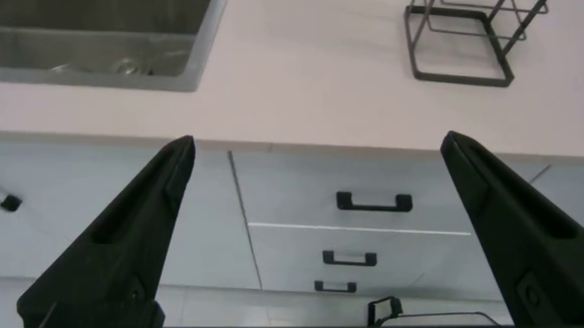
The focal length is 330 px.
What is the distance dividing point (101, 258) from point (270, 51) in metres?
0.410

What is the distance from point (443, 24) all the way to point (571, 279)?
20.59 inches

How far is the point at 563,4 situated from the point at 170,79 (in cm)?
66.6

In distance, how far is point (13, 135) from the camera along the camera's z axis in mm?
363

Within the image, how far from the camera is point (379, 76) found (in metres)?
0.416

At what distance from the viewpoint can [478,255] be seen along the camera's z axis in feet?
1.910

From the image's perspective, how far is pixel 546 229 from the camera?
0.279 ft

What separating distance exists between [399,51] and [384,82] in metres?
0.077

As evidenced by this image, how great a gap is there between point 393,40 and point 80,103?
415mm

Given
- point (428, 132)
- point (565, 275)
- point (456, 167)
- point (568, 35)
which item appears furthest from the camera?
point (568, 35)

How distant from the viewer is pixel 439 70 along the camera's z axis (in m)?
0.425

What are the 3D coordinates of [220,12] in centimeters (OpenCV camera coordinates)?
(-11.2, -23.8, 51.4)

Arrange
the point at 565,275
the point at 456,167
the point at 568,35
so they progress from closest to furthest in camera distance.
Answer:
the point at 565,275, the point at 456,167, the point at 568,35

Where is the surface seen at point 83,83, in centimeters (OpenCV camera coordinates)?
(-25.7, -9.9, 40.6)

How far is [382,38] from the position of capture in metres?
0.472

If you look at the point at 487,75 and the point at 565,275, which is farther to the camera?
the point at 487,75

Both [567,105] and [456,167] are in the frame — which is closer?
[456,167]

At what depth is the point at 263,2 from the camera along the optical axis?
53.5 centimetres

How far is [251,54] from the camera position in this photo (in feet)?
1.456

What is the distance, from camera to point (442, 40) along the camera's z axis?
1.541ft

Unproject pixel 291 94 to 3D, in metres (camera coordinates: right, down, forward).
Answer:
(-0.001, -0.083, 0.392)

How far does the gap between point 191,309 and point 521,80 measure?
0.938m
